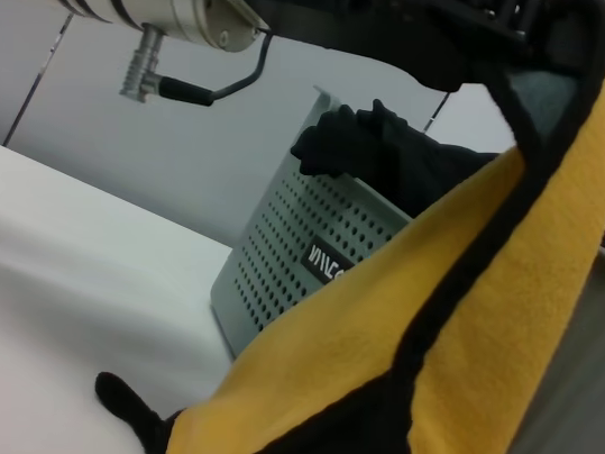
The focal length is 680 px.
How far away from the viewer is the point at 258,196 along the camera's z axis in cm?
79.4

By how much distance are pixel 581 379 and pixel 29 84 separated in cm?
56.2

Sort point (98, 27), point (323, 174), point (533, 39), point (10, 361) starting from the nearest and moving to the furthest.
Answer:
point (533, 39)
point (10, 361)
point (323, 174)
point (98, 27)

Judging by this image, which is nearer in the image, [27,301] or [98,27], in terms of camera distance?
[27,301]

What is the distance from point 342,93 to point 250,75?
0.366 ft

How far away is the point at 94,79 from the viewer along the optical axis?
2.219 feet

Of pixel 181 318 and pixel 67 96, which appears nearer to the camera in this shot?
pixel 181 318

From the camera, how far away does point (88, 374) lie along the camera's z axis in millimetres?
368

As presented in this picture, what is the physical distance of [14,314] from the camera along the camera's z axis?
38.0cm

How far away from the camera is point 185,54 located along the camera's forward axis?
0.696 meters

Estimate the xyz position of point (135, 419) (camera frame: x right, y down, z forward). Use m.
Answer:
(-0.085, 0.099, 0.348)

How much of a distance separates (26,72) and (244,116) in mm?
219

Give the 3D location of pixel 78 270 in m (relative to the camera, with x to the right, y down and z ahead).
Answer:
(-0.160, 0.031, 0.487)

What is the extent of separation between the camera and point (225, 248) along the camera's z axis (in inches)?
31.00

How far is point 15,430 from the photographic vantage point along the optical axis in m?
0.291

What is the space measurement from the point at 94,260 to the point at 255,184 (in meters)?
0.294

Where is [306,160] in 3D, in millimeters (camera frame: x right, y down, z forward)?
(3, -43, 439)

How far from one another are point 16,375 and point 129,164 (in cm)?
42.5

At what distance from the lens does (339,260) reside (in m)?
0.424

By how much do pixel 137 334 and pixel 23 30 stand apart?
0.345 m

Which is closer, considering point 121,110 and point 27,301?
point 27,301

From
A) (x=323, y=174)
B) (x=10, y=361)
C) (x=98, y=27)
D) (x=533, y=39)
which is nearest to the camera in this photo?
(x=533, y=39)

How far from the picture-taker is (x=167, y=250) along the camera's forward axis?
0.658 metres
